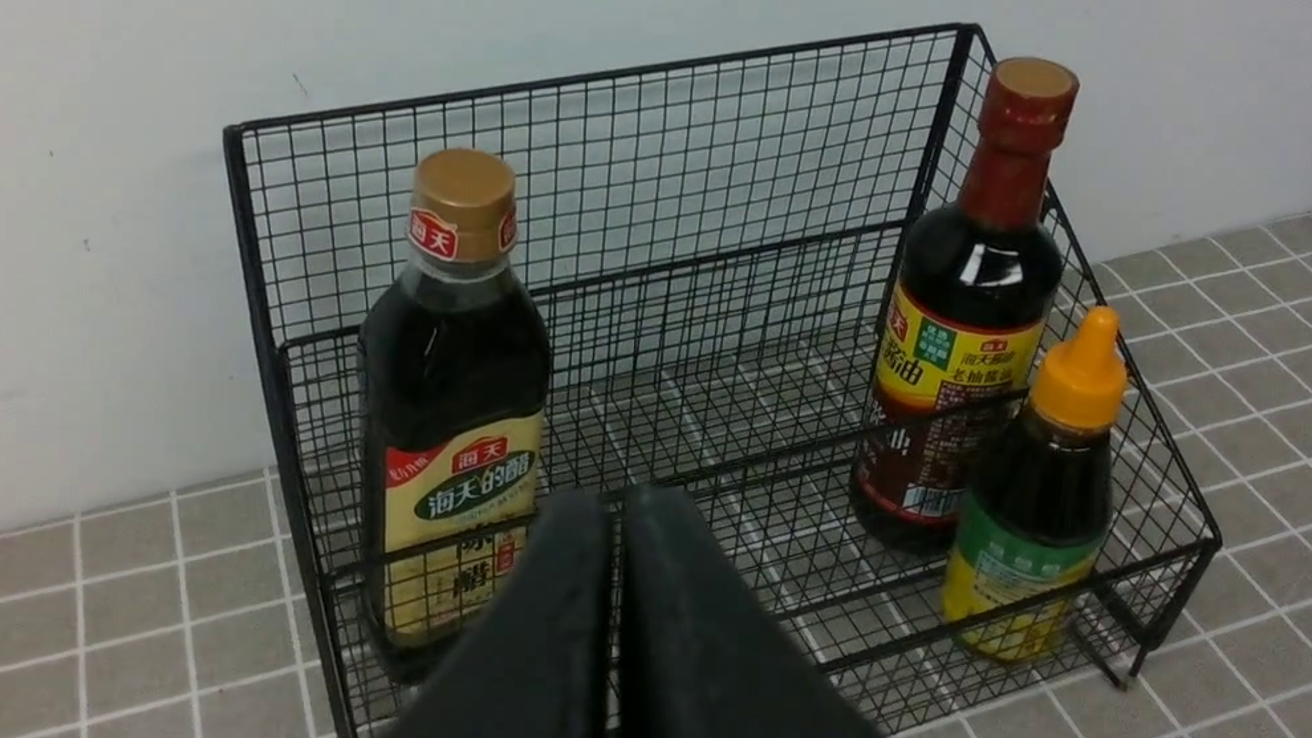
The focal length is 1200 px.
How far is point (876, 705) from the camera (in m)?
0.57
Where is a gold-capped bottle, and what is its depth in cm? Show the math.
Pixel: (457, 360)
Edges: (365, 416), (541, 413)
Size in pixels = sqrt((541 - 365)^2 + (416 - 413)^2) = 176 px
Real size ≈ 6.5 cm
Distance = focal length * real size / size in pixels = 1200 * 6.5 / 176 = 44.3 cm
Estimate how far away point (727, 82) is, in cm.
60.7
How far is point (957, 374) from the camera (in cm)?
52.4
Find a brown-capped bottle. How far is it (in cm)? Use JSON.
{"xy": [981, 258], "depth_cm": 49.3}
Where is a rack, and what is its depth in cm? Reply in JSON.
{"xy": [732, 174], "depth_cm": 64.6}
